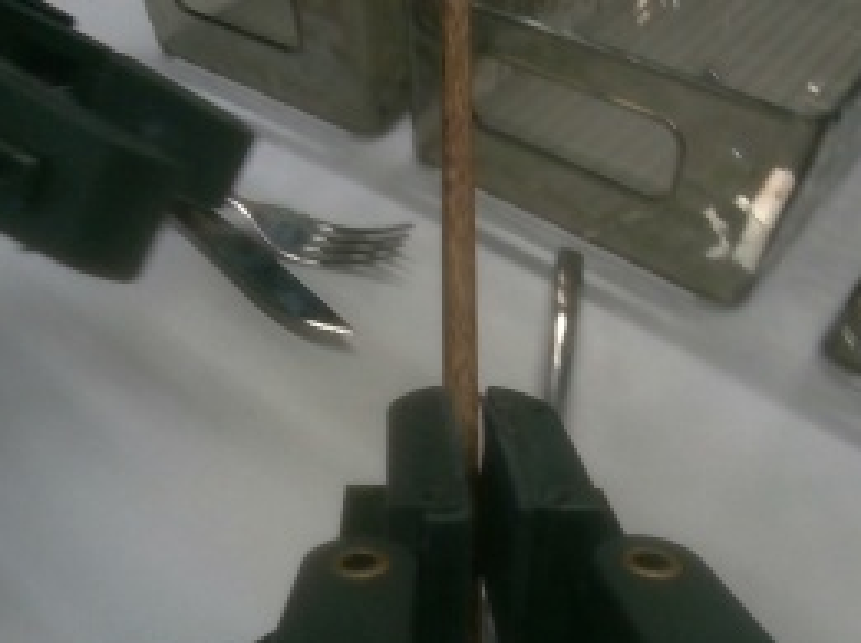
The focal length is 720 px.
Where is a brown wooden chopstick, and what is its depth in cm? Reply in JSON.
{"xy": [460, 196], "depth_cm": 11.4}
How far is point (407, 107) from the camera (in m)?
0.324
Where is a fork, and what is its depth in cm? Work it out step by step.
Location: (331, 242)
Opposite edges: (251, 228), (401, 250)
Size in the image = √((401 − 251)² + (250 − 228)²) = 152 px
True size ≈ 6.0 cm
Distance = focal length × true size ÷ size in the image = 720 × 6.0 ÷ 152 = 28.4 cm
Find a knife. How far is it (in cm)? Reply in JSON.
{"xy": [265, 288], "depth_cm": 26.6}
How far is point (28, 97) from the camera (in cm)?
9.7
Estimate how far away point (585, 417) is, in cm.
22.9
